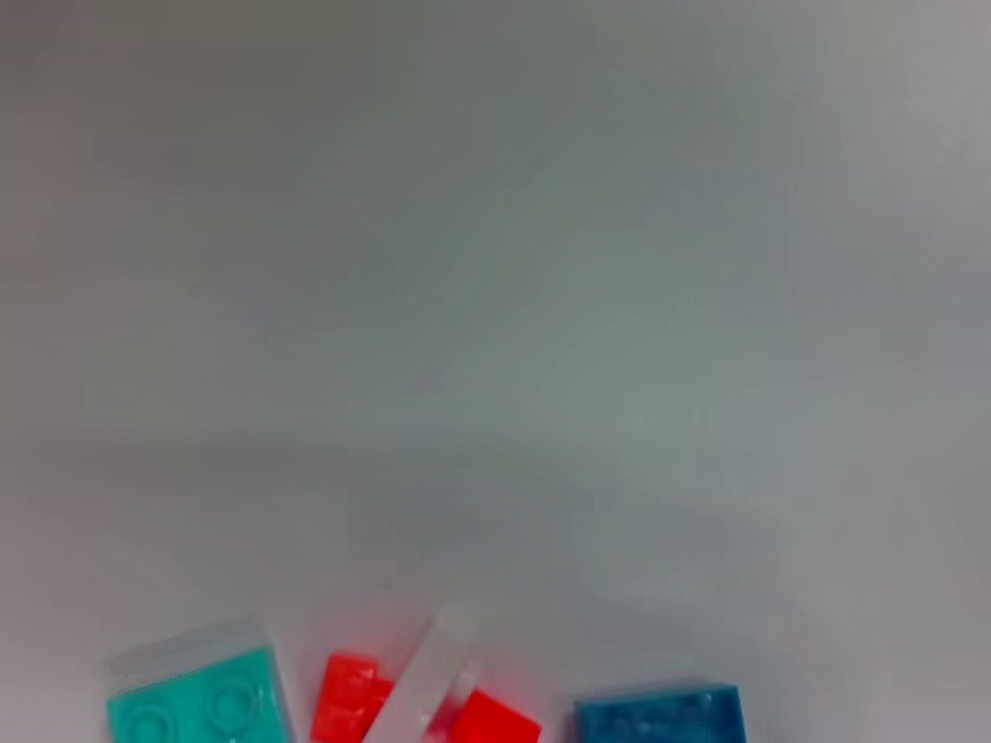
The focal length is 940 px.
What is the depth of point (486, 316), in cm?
20.8
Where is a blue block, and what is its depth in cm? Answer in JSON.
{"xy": [661, 720], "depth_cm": 18.5}
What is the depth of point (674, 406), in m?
0.206
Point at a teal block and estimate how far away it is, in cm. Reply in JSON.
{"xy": [203, 714], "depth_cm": 17.9}
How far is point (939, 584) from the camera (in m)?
0.202
